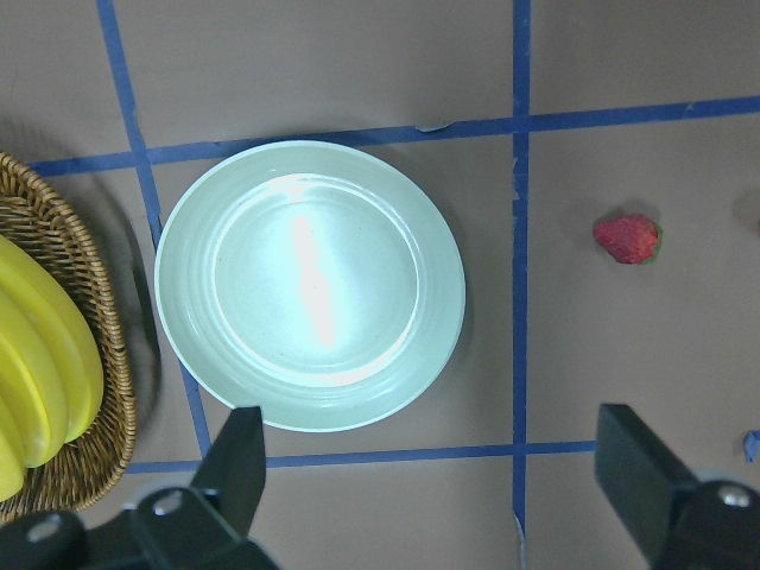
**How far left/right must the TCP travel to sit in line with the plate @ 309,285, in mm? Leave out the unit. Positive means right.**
-69

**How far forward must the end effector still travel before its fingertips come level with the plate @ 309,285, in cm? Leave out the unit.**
21.1

